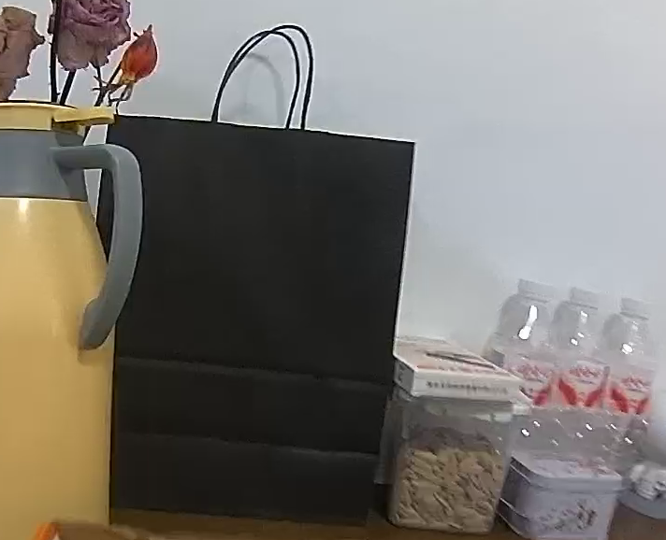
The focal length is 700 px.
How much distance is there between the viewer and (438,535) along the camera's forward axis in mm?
571

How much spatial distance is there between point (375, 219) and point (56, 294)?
0.265 metres

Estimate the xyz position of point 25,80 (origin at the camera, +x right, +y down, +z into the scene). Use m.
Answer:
(-0.242, -0.165, 0.522)

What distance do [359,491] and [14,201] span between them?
36.5 cm

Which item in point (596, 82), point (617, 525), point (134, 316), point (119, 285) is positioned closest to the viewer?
point (119, 285)

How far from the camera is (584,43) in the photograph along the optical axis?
0.709m

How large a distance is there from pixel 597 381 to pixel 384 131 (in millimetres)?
328

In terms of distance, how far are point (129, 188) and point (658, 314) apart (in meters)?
0.606

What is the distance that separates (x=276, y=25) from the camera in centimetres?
65.8

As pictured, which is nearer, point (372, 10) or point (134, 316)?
point (134, 316)

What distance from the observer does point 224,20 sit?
0.650 metres

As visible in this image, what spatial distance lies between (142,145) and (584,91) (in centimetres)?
46.5

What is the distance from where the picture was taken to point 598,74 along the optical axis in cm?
71.4

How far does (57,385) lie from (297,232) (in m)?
0.237

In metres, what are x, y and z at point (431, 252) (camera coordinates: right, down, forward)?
(0.098, -0.019, 0.696)

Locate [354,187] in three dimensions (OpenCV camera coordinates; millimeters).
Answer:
(18, -67, 565)

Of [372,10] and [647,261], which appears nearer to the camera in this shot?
[372,10]

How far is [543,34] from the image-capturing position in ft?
2.300

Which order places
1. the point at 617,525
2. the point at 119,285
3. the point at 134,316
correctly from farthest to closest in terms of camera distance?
the point at 617,525
the point at 134,316
the point at 119,285

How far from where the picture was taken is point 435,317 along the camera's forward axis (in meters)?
0.702

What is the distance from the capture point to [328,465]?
1.869 ft

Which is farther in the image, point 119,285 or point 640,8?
point 640,8

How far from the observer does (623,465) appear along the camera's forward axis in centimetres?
70.3
